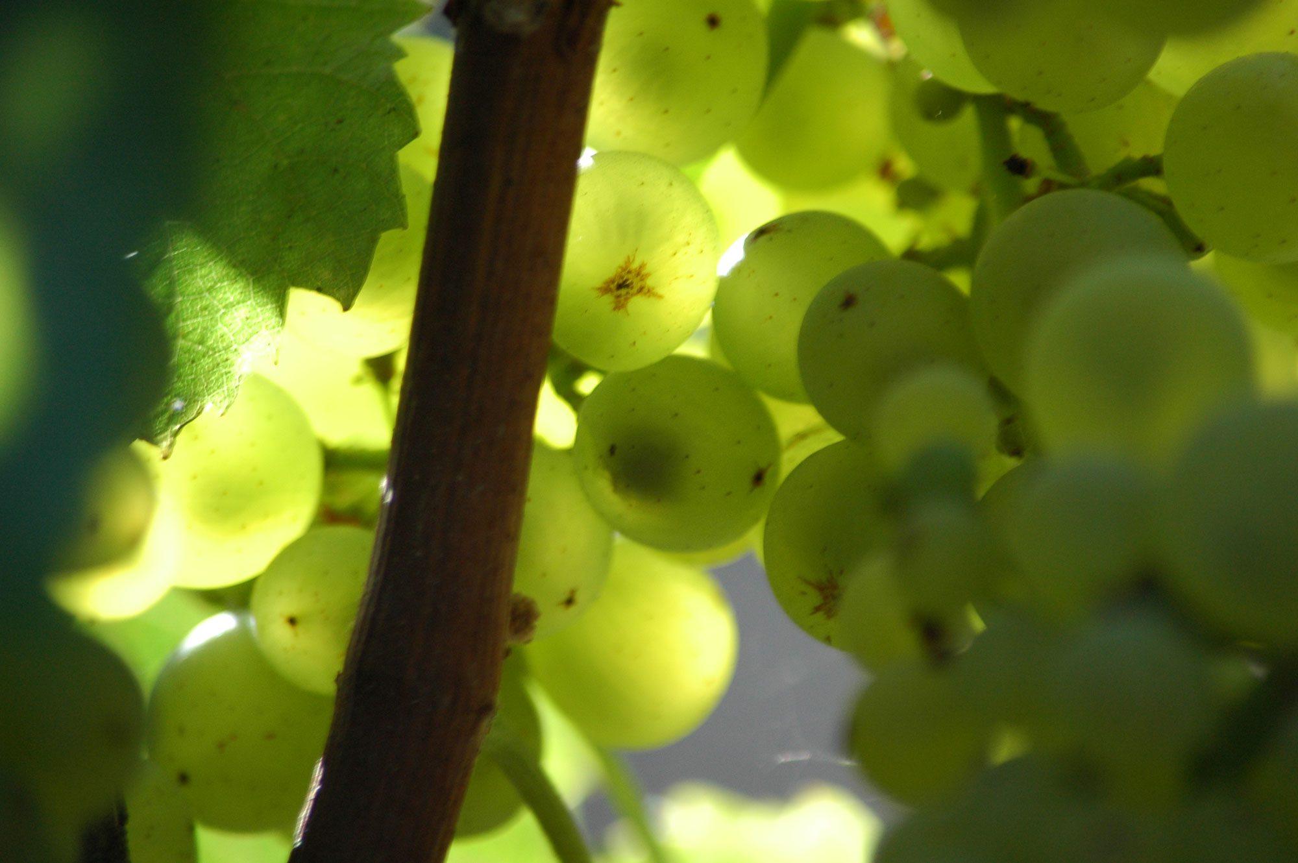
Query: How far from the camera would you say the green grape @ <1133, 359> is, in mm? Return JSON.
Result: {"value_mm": 103}
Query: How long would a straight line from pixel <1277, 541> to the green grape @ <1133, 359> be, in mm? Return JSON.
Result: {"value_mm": 13}
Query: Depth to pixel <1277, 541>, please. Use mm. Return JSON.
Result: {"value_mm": 97}
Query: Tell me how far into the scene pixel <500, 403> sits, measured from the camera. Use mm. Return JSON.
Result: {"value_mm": 144}
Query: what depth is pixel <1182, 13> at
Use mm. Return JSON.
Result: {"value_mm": 139}
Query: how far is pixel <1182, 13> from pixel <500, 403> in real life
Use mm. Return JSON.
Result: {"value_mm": 58}
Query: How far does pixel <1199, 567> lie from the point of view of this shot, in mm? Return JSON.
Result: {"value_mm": 98}
